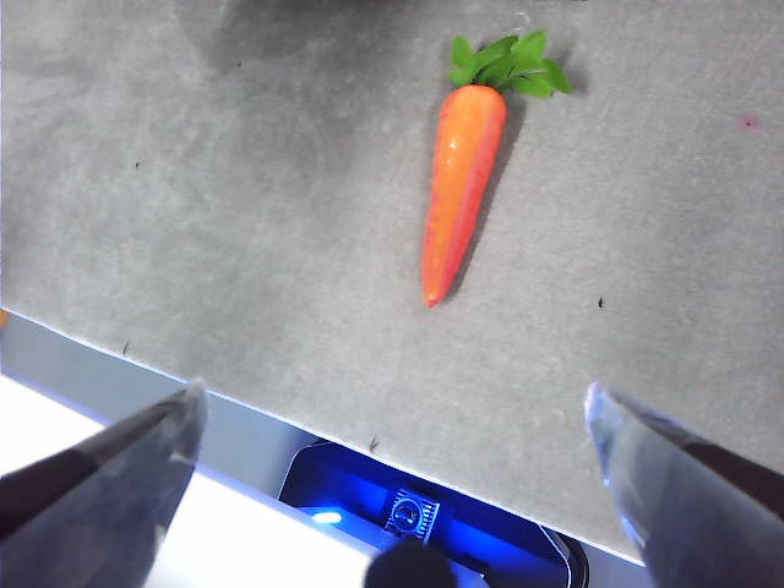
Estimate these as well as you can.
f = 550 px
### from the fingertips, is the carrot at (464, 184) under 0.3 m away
yep

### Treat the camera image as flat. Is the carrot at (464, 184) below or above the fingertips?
above

